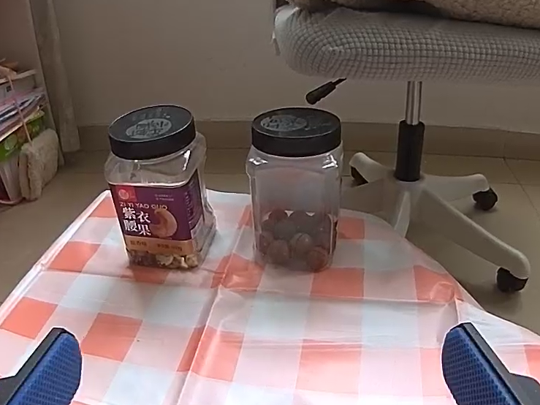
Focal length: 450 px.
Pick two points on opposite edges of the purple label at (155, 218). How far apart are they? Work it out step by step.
Actual span ≈ 9.6 cm
Opposite edges: (119, 224), (202, 211)
Apparent span = √((202 - 119)² + (224 - 211)²) = 84 px
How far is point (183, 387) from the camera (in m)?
0.37
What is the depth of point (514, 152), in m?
1.26
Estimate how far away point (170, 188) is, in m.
0.45
